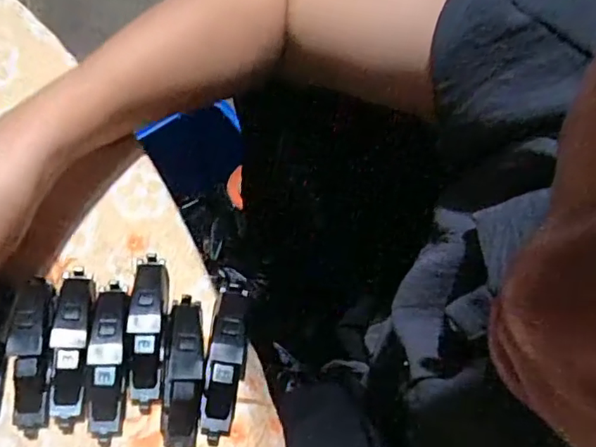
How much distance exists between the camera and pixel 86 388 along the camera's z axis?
283 mm

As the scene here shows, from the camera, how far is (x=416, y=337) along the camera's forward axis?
33.0 cm

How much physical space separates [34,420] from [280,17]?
0.904ft

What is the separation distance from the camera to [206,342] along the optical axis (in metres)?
0.311

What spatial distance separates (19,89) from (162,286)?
0.549 feet

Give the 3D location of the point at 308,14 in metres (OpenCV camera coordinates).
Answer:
(0.006, -0.132, 0.358)

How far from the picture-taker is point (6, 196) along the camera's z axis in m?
0.262

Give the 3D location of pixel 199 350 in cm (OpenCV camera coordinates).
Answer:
(-5.2, 6.7, 29.1)

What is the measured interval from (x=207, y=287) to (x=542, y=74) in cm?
20.2

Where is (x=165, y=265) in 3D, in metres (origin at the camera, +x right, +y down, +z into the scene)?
(-0.077, 0.024, 0.322)

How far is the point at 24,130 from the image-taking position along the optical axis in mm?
276

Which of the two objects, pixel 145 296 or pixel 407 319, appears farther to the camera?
pixel 407 319

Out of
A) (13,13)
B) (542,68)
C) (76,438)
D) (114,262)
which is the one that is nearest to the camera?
(542,68)

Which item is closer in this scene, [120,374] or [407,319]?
[120,374]

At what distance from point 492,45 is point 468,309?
0.123 m

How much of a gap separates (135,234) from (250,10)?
158 mm

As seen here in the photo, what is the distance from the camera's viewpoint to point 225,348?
0.953 feet

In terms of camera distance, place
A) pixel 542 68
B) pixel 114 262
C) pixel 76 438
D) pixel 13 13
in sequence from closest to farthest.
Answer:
pixel 542 68 → pixel 76 438 → pixel 114 262 → pixel 13 13

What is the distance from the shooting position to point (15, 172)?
0.265 metres

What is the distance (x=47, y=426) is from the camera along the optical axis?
0.284 metres

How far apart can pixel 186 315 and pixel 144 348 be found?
0.029 meters

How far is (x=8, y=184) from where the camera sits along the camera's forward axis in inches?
10.34
